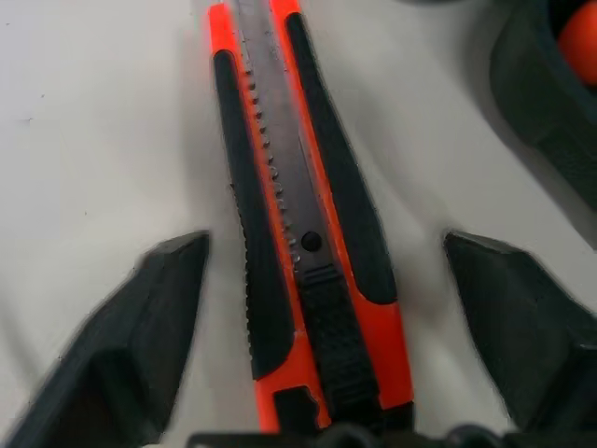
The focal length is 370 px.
depth of the spot at 363,111:
110 mm
distance from camera to the spot at 248,155:
94 mm
the spot at 245,130 distance from viewpoint:
97 mm
measured distance the spot at 256,287 to the spot at 245,130:
41 mm
true distance the spot at 508,420 to the spot at 248,155:
94 mm
measured depth of the spot at 302,148:
95 mm
point-to-point distance the spot at 363,111–the spot at 302,148:
28 mm
